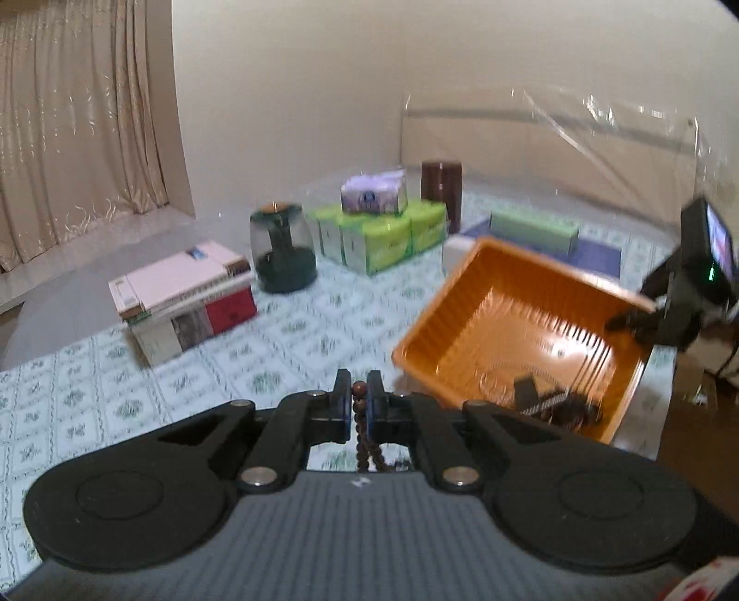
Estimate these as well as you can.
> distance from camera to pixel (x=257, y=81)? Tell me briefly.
The depth is 117.0 centimeters.
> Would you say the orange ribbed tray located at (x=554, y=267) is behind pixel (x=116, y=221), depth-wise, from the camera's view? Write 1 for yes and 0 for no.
0
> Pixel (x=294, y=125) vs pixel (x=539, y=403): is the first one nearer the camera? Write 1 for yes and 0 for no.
0
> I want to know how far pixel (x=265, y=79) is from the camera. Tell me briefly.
I'd say 118.8 centimeters.
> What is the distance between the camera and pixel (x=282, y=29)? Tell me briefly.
It's roughly 112.7 centimeters from the lens.
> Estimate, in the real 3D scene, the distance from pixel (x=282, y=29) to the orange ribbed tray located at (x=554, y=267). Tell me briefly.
It comes to 145.8 centimeters.
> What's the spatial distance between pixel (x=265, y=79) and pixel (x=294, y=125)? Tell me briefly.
About 25.3 centimeters apart.
